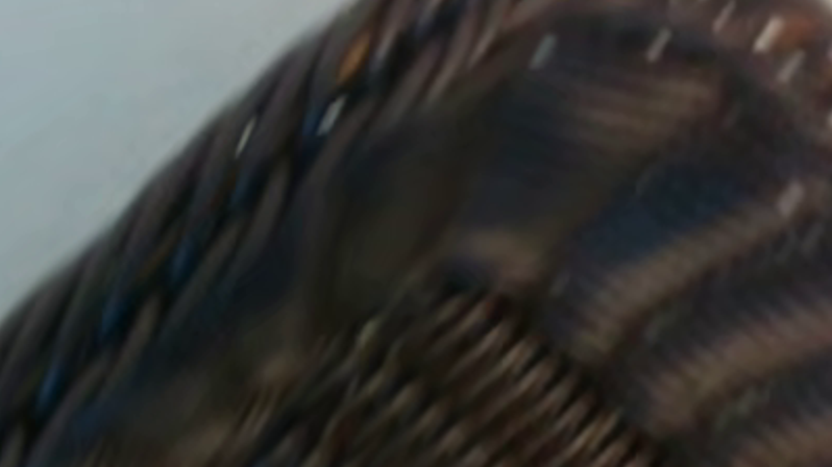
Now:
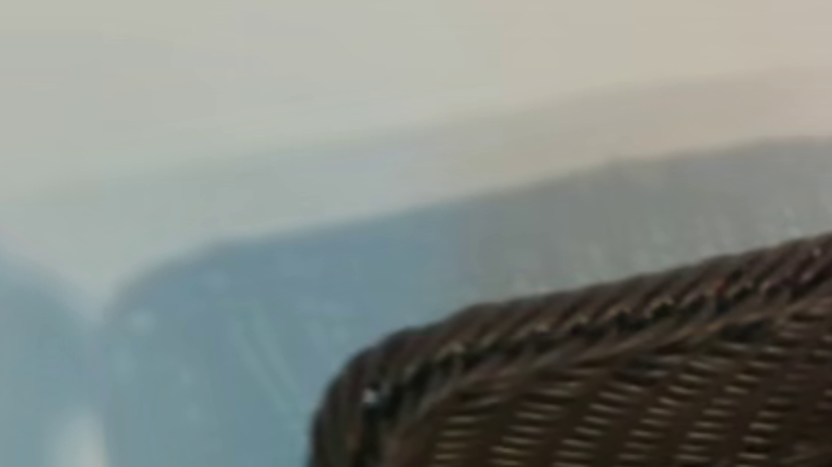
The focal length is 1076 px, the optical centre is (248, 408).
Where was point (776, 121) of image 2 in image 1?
out of view
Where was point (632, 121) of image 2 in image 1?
out of view
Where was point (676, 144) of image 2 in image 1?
out of view
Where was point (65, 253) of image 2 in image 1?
out of view
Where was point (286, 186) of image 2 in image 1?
out of view
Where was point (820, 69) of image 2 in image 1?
out of view
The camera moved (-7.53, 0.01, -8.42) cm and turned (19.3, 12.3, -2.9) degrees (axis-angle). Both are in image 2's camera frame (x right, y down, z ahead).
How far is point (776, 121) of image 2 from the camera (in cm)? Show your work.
Match in image 1: out of view, so can't triangulate
Estimated depth ≈ 34.1 cm
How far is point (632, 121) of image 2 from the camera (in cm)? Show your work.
Match in image 1: out of view, so can't triangulate
Estimated depth ≈ 32.5 cm
